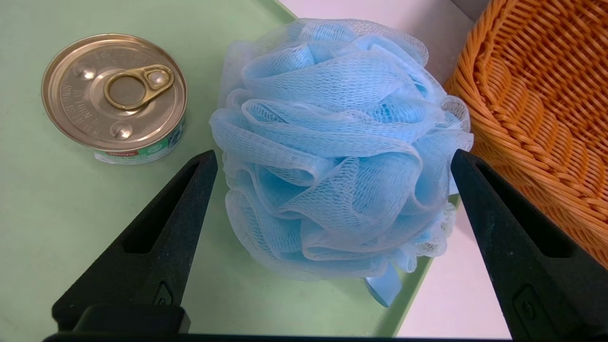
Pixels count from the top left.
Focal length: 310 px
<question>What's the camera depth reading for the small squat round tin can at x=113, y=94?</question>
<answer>About 15.7 centimeters.</answer>
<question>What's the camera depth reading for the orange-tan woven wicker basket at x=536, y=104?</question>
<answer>About 30.0 centimeters.</answer>
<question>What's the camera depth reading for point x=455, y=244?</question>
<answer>About 24.3 centimeters.</answer>
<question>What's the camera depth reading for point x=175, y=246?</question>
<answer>About 8.1 centimeters.</answer>
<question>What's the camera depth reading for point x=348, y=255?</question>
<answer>About 12.1 centimeters.</answer>
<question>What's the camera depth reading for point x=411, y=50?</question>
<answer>About 14.3 centimeters.</answer>
